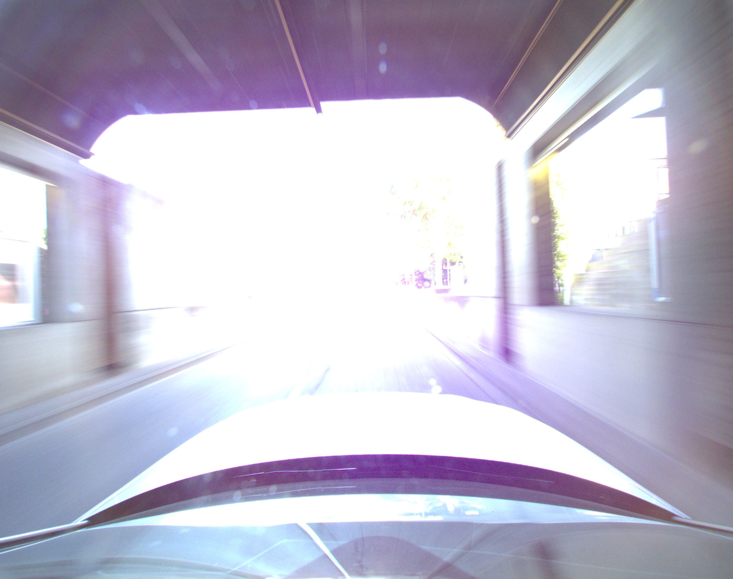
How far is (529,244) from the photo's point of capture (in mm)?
4229

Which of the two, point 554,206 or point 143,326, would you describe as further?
point 143,326

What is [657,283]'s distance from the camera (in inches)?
87.8

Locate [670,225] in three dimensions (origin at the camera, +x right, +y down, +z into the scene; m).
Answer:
(2.33, -0.48, 2.14)

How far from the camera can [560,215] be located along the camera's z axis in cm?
423

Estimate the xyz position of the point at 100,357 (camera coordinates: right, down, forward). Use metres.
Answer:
(-4.89, 1.23, 4.94)

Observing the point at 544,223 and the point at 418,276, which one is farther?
the point at 418,276

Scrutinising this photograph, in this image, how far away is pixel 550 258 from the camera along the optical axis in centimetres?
424

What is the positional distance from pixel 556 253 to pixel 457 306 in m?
3.85

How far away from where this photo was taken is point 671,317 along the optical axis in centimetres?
215

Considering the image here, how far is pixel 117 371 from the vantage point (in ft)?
17.7

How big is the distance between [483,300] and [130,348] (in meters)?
7.26

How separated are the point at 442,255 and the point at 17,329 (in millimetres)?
23270

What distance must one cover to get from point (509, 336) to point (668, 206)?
3248 millimetres

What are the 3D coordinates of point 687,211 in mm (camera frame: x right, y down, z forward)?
(2467, -587, 2139)

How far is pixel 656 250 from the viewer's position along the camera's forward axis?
7.31 feet

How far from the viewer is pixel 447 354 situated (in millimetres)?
6561

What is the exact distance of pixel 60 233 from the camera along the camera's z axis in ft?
14.3

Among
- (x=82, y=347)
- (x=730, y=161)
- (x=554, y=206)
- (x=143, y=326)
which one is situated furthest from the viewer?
(x=143, y=326)

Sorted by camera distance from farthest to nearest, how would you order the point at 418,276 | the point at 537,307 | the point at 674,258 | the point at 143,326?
the point at 418,276
the point at 143,326
the point at 537,307
the point at 674,258

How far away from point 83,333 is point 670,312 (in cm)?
757

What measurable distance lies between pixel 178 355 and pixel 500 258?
25.1 feet

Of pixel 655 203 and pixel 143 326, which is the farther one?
pixel 143 326
